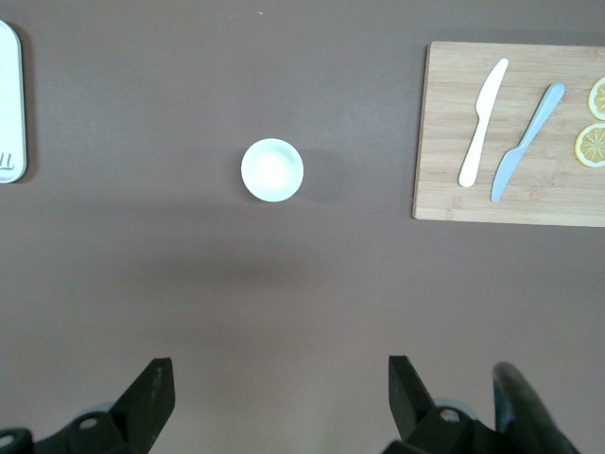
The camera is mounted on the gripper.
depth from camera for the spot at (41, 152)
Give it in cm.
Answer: 52.5
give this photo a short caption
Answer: robot gripper above a kitchen setup
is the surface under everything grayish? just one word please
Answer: yes
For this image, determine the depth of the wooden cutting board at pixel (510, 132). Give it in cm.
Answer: 49.4
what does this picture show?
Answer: a top-down view of a gray surface with a small white round container, a wooden board holding two knives and lemon slices, part of a white object on the left, and dark gripper fingers at the bottom.
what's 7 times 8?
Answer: 7 times 8 is 56.
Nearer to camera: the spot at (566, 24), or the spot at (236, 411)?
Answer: spot at (566, 24)
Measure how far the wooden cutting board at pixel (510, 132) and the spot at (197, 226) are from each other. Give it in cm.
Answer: 46.0
